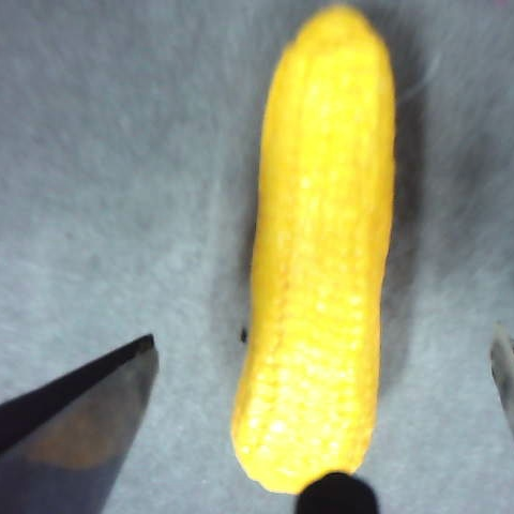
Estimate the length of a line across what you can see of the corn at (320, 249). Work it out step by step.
Real size: about 3.8 cm
Edge pixels: (254, 243), (387, 257)
Size in pixels = sqrt((387 - 254)^2 + (257 - 243)^2) = 134 px
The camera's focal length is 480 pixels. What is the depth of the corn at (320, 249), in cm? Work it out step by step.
Distance = focal length * real size / size in pixels = 480 * 3.8 / 134 = 13.6 cm
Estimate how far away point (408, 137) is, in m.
0.153
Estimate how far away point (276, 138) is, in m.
0.131
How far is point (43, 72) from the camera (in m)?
0.161
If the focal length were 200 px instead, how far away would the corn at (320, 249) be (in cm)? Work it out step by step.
Distance = focal length * real size / size in pixels = 200 * 3.8 / 134 = 5.7 cm
